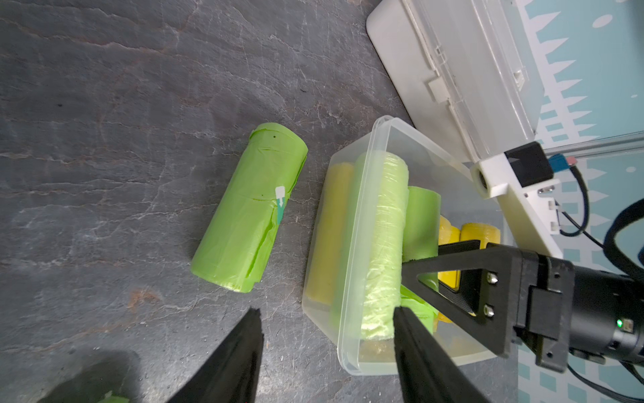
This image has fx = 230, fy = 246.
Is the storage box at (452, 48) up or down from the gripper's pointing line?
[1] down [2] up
2

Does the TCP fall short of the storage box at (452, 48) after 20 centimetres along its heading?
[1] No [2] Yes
2

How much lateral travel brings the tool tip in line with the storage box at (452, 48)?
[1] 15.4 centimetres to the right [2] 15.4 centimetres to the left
1

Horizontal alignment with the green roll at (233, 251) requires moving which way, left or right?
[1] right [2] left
2

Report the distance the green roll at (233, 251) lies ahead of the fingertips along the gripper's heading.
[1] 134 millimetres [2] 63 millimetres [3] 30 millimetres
2

